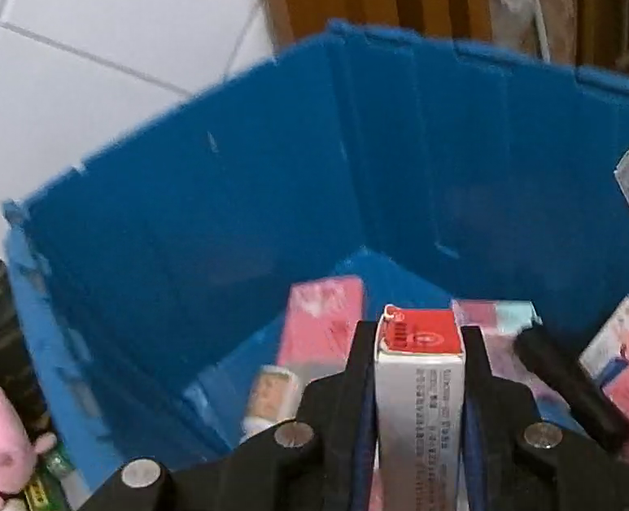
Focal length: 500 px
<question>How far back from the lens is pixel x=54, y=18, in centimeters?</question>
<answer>It's about 61.2 cm away.</answer>
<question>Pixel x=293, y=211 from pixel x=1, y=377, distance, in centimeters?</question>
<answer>40.6 cm</answer>
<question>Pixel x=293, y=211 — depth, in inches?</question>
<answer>23.2 in from the camera.</answer>
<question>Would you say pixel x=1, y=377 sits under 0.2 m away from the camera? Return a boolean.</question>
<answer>False</answer>
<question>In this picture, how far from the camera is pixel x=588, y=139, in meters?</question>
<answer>The camera is 0.336 m from pixel x=588, y=139.</answer>
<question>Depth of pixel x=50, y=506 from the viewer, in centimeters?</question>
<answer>Pixel x=50, y=506 sits about 44.6 cm away.</answer>
